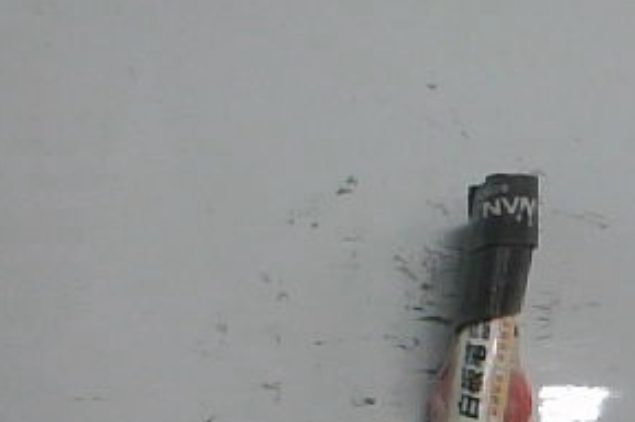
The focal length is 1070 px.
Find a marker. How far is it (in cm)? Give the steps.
Position in the image: (499, 242)
Endpoints: (453, 357), (514, 364)
Size in the image = √((514 - 453)² + (364 - 357)²) = 61 px
True size ≈ 1.8 cm
Depth = focal length · true size / size in the image = 1070 · 1.8 / 61 = 31.6 cm
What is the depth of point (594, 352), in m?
0.330
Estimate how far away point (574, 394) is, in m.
0.329
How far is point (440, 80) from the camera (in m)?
0.339
